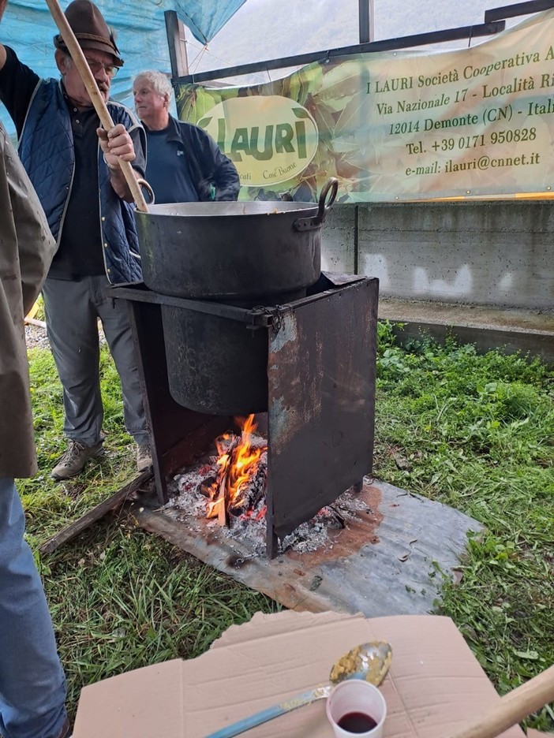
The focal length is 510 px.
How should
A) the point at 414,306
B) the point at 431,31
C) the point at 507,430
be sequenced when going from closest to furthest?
the point at 507,430 → the point at 431,31 → the point at 414,306

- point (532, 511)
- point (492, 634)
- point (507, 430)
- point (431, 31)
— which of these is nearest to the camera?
point (492, 634)

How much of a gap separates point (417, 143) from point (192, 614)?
4149 mm

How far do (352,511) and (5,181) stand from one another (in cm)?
218

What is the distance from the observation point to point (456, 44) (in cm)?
418

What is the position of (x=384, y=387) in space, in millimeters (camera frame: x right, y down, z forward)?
(855, 147, 4062)

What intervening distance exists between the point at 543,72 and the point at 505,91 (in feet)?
0.91

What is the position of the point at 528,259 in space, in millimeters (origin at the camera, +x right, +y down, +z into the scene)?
(2188, -951, 4457)

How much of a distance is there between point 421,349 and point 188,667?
372cm

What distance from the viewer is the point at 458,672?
4.44 feet

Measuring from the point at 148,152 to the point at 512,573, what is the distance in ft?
12.1

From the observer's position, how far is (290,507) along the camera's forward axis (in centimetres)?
235

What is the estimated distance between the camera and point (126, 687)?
51.9 inches

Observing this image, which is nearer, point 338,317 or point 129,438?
point 338,317

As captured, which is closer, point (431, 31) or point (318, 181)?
point (431, 31)

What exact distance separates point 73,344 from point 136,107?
2182 millimetres

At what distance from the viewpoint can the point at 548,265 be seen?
4.40m

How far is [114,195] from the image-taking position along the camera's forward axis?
110 inches

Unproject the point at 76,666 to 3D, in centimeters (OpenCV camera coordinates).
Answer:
(-79, 117, 202)

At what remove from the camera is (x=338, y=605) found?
7.13 ft

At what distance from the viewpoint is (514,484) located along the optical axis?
281 cm

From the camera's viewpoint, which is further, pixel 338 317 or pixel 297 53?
pixel 297 53

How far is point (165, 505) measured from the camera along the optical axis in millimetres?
2879
